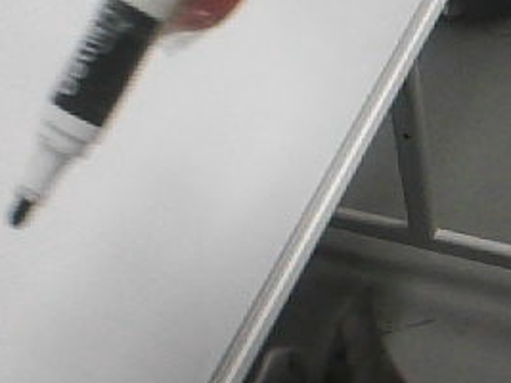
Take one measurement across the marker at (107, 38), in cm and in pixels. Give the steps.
True size: about 1.3 cm
Edges: (89, 29), (141, 56)
Apparent size = sqrt((141 - 89)^2 + (56 - 29)^2) = 59 px
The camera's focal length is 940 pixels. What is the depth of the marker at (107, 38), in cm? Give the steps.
Depth = focal length * true size / apparent size = 940 * 1.3 / 59 = 20.7 cm
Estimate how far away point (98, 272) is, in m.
0.44
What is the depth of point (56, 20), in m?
0.45
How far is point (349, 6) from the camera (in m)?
0.60
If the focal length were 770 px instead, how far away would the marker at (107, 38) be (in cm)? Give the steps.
Depth = focal length * true size / apparent size = 770 * 1.3 / 59 = 17.0 cm
